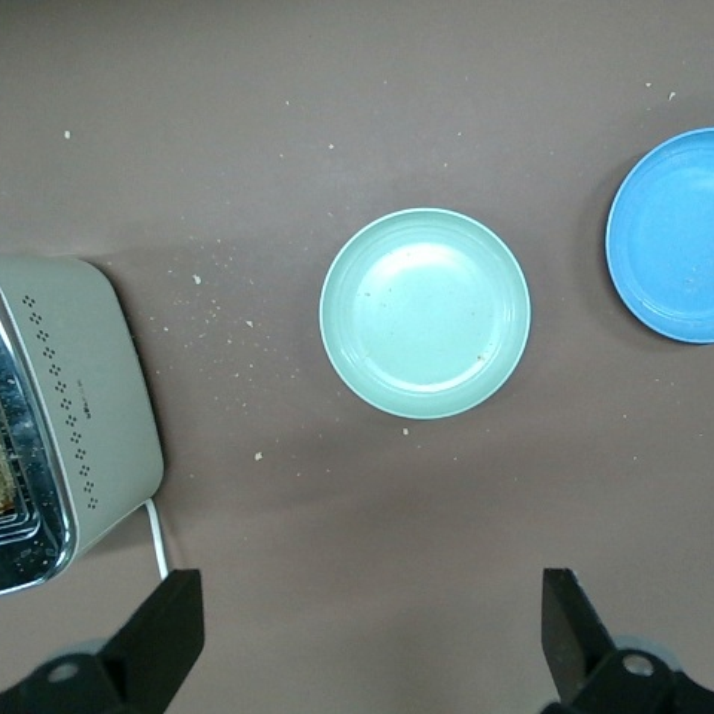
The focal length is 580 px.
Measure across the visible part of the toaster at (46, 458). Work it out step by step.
Actual size: about 25.2 cm
Endpoints: (46, 258), (46, 579)
Size in pixels = 579 - 258 = 321 px
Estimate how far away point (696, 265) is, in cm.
55.2
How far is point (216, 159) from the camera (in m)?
0.54
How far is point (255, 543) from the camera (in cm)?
59.6
